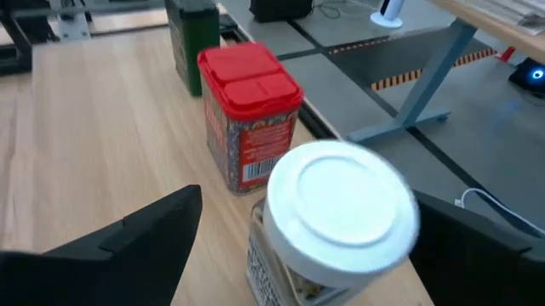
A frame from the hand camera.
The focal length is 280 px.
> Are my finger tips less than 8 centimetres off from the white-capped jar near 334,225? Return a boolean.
true
